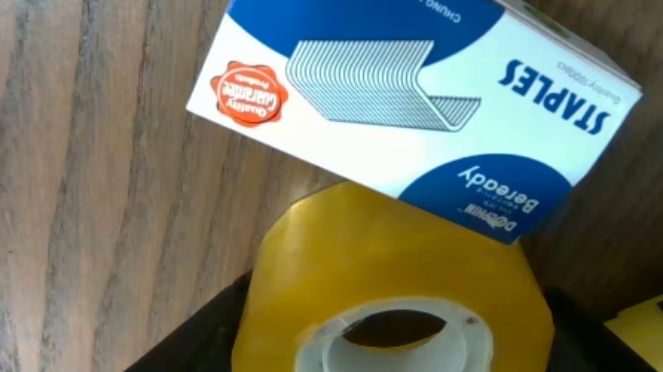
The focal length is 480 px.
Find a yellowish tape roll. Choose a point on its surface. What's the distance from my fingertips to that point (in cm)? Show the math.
Where the fingertips would meet: at (385, 312), depth ~ 9.5 cm
Yellowish tape roll: at (361, 258), depth ~ 7.0 cm
Ahead = object depth - fingertip depth = 7.0 - 9.5 = -2.5 cm
Right of the fingertips ~ -0.3 cm
Down from the fingertips ~ -1.7 cm
Total distance = sqrt(ahead**2 + right**2 + down**2) = sqrt((-2.5)**2 + (-0.3)**2 + (-1.7)**2) = 3.0 cm
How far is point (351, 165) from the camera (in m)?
0.064
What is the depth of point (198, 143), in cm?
7.7
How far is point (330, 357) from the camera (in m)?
0.084
